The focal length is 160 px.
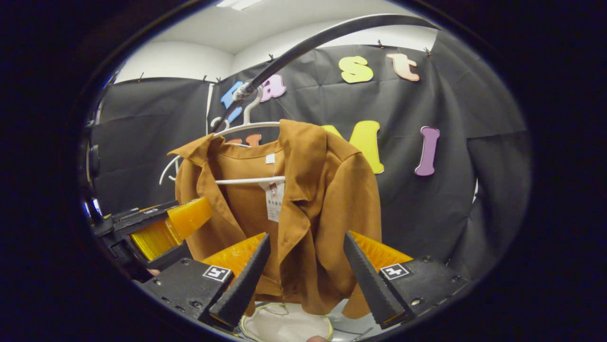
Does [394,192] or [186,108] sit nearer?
[394,192]

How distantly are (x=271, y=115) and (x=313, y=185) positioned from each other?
712 mm

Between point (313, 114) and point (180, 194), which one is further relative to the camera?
point (313, 114)

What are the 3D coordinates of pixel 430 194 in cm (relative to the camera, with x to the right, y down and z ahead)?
(65.6, 11.9, 58.2)

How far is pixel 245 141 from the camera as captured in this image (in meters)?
0.812

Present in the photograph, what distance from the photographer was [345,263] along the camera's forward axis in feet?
0.653

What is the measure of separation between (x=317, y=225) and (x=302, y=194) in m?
0.091

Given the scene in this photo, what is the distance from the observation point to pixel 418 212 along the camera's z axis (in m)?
0.615

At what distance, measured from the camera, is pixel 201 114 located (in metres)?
0.781

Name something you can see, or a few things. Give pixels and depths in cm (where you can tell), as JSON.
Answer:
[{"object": "rail", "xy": [308, 45]}, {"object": "shirt", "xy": [326, 190], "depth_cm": 22.0}, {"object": "pale round laundry hamper", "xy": [284, 327]}]

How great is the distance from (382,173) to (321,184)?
0.544 meters

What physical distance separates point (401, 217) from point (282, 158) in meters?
0.731

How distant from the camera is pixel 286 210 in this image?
7.27 inches

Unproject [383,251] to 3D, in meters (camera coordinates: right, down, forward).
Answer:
(0.061, 0.068, 0.092)

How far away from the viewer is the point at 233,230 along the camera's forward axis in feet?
0.726

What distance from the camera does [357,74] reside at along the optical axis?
2.071 ft

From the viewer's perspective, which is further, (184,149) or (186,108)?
(186,108)

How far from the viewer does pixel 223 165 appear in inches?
9.61
